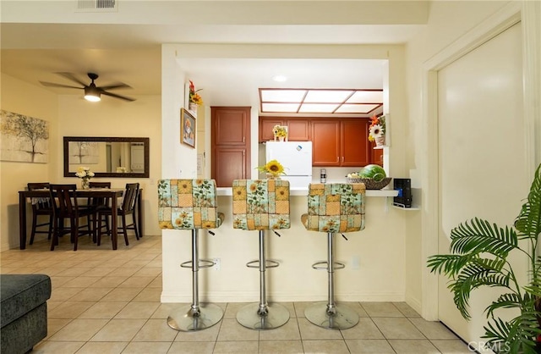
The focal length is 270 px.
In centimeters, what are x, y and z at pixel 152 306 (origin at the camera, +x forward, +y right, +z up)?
(224, -98, -108)

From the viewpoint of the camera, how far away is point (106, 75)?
3777 millimetres

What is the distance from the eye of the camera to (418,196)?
2.09 m

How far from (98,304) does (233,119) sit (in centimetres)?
282

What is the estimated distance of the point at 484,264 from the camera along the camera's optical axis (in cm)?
109

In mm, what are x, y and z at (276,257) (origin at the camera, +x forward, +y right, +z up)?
(2324, 55, -690)

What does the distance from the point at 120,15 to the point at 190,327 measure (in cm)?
233

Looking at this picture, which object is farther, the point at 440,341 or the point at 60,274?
the point at 60,274

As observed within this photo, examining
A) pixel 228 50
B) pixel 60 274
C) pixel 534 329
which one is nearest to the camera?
pixel 534 329

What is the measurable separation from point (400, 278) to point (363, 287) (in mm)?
322

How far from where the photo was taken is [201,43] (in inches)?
90.7

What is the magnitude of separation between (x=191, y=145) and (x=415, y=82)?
204 centimetres

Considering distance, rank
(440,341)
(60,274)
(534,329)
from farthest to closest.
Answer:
(60,274) > (440,341) > (534,329)

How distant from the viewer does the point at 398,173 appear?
7.59 feet

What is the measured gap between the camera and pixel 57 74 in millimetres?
3641

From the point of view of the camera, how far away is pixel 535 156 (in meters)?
1.21

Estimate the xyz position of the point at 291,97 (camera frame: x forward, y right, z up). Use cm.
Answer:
(366, 28, 107)

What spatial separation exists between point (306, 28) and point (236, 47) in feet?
2.05

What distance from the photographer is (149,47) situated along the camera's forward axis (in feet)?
7.81

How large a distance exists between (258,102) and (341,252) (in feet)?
7.80

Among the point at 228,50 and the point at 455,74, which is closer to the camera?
the point at 455,74

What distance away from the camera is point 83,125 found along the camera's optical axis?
4.71 m

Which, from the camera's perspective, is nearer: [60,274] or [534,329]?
[534,329]
